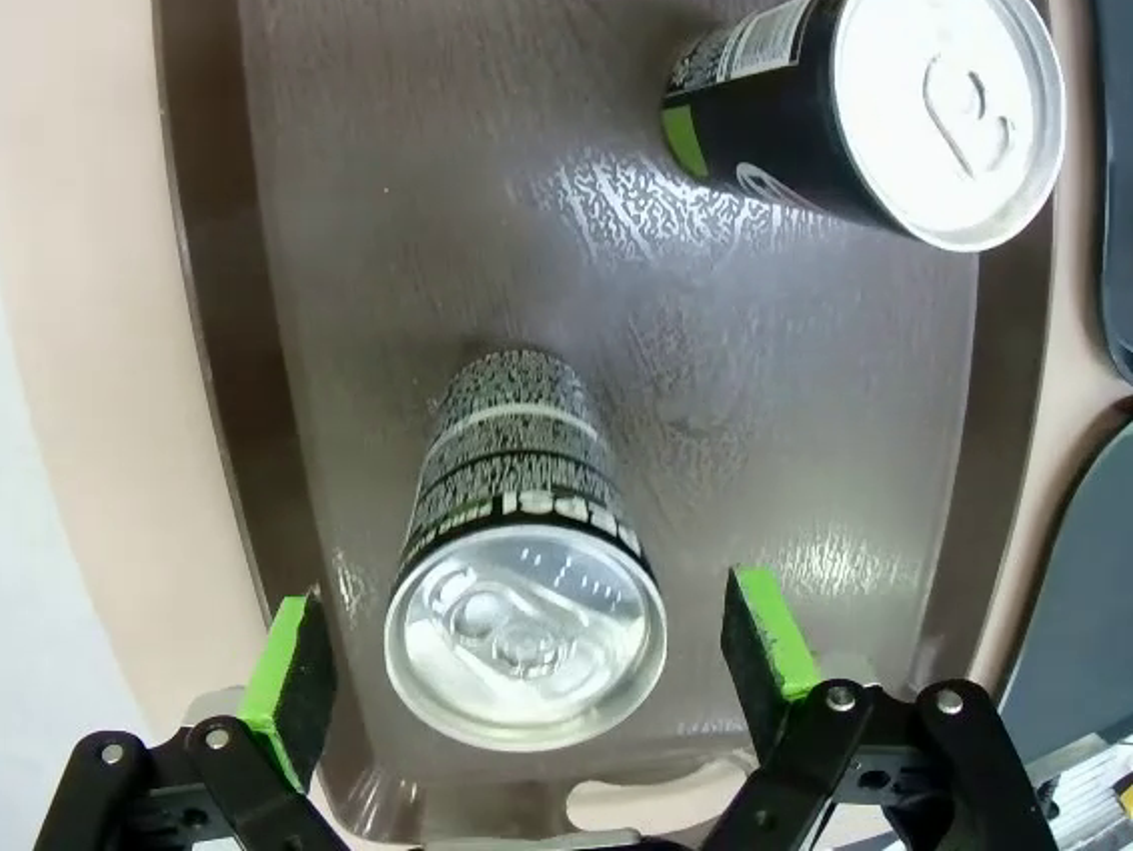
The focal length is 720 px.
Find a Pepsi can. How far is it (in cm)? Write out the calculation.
Location: (523, 553)
Edge pixels: (388, 601), (622, 516)
Apparent span = √((622 - 388)² + (601 - 516)²) = 249 px
True span ≈ 4.5 cm
Distance from the camera = focal length · true span / apparent span = 720 · 4.5 / 249 = 13.0 cm
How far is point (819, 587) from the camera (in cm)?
26.9
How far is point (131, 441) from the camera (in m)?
0.24
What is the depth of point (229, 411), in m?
0.21
